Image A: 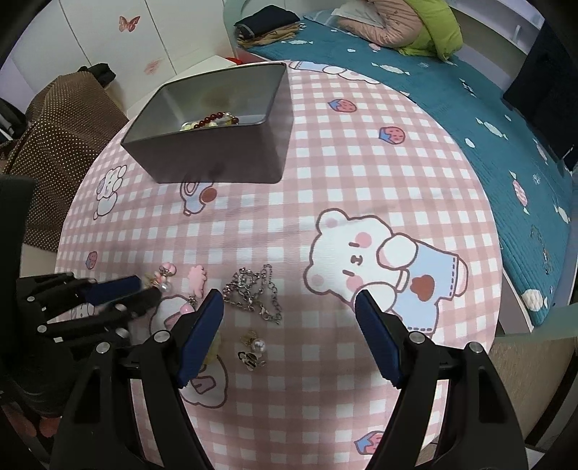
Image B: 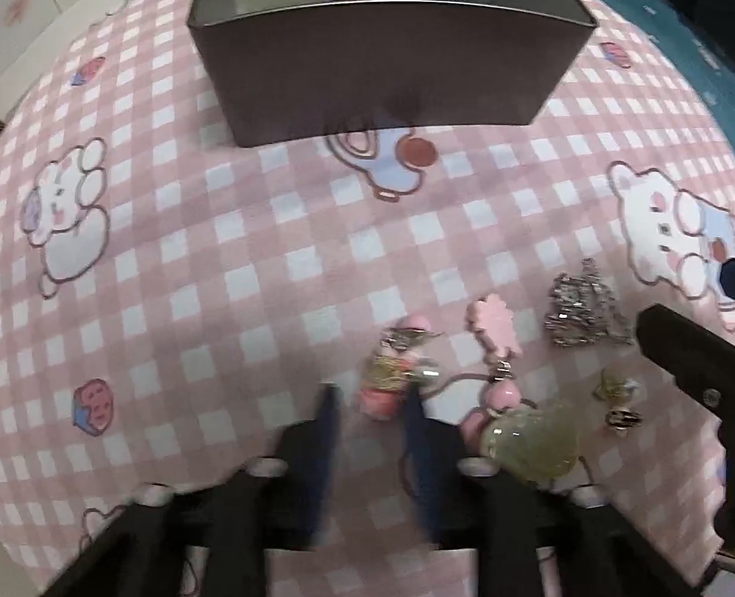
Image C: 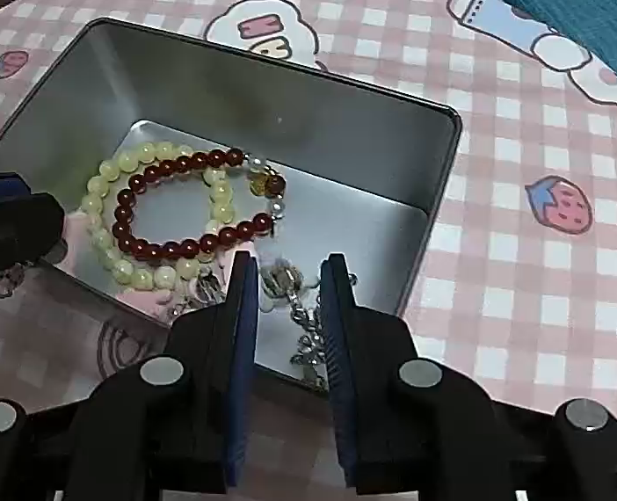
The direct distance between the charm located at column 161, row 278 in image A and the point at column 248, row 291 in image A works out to 3.2 inches.
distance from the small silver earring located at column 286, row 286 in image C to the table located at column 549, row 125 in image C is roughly 5.7 inches
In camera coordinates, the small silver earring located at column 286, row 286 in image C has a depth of 8.2 inches.
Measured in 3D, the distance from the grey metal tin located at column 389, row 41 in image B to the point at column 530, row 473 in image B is 6.2 inches.
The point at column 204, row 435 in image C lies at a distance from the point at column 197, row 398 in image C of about 0.3 inches.
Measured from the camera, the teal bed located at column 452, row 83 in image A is 25.5 inches away.
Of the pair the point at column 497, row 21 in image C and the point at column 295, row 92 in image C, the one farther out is the point at column 497, row 21 in image C.
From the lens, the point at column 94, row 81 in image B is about 6.0 inches away.
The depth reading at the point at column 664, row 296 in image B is 5.7 inches.
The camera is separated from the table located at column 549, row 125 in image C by 9.2 inches.
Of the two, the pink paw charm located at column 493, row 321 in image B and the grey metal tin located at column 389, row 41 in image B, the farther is the pink paw charm.
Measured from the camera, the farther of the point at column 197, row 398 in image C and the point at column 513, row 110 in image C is the point at column 513, row 110 in image C.
